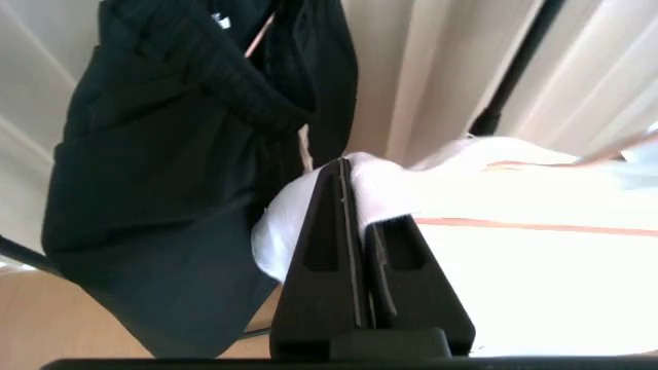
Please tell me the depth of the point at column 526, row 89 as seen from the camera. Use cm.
87.9 cm

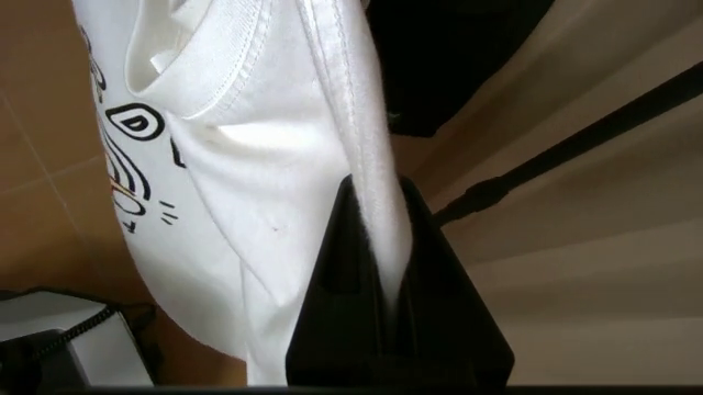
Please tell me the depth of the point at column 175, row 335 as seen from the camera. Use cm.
96.1 cm

